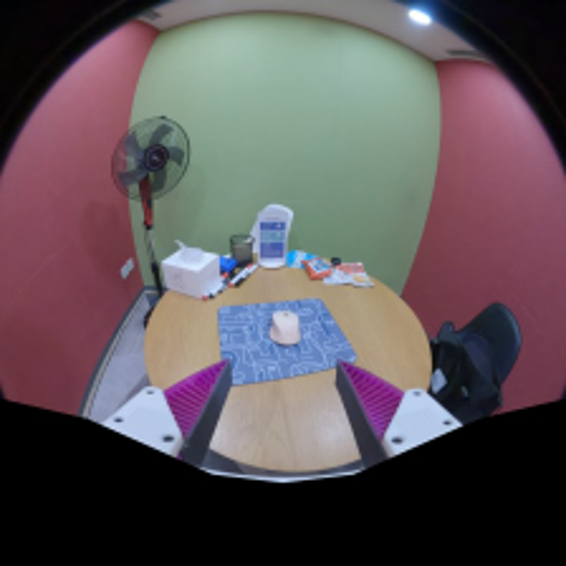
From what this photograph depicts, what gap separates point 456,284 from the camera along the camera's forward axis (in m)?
1.244

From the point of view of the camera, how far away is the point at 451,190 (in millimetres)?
1200

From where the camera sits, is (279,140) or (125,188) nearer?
(125,188)

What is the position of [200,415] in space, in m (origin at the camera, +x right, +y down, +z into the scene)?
(-0.040, 0.065, 0.088)

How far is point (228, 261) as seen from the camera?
2.429 ft

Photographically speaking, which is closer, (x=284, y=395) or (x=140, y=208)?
(x=284, y=395)

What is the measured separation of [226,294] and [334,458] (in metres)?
0.523

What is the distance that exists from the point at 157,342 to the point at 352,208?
58.48 inches

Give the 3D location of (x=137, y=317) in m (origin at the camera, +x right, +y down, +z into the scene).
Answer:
(-1.149, 0.275, 1.452)

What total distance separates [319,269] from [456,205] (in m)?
1.324

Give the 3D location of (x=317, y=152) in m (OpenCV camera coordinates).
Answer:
(0.223, -0.858, 1.276)

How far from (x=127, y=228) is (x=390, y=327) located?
1.783 metres

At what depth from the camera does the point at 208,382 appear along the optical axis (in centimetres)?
12.1

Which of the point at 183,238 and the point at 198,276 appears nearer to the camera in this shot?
the point at 198,276

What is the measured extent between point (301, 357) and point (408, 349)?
29.3 centimetres

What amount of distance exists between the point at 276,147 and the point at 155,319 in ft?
4.101

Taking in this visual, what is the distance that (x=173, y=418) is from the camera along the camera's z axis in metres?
0.076

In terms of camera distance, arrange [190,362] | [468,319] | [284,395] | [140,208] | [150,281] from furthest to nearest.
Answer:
[150,281]
[140,208]
[468,319]
[190,362]
[284,395]

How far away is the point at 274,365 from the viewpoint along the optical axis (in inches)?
17.43

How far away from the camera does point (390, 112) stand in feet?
3.542

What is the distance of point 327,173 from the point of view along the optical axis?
1.355 meters

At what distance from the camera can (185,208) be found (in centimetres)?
141.0

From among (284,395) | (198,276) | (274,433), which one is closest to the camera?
(274,433)
